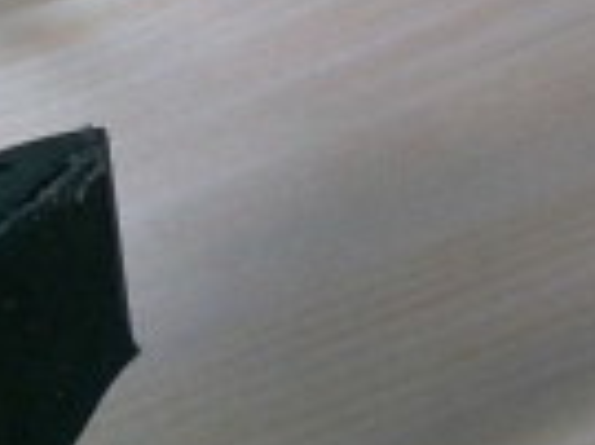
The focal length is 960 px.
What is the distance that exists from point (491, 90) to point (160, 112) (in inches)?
2.15

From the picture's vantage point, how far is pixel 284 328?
150mm

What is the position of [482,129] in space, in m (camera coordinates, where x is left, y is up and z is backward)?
(-0.030, 0.015, -0.153)

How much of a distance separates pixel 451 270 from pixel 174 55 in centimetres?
6.0

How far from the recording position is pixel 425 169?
0.503 feet

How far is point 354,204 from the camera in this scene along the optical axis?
154 mm

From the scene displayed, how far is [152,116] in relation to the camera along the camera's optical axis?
16.5 centimetres

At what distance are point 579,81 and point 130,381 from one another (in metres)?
0.084

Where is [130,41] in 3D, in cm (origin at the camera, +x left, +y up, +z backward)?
(2.8, 3.1, -16.9)

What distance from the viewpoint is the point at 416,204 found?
0.499 feet

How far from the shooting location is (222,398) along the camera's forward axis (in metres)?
0.149

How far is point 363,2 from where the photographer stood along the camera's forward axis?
164mm

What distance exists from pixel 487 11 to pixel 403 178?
1.32 inches

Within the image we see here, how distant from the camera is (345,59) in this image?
0.162 metres

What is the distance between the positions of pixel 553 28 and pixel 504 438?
0.067 meters

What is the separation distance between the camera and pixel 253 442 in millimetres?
146

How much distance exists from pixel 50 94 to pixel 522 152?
0.259 feet

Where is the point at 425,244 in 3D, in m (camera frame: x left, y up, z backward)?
(-0.020, -0.003, -0.150)
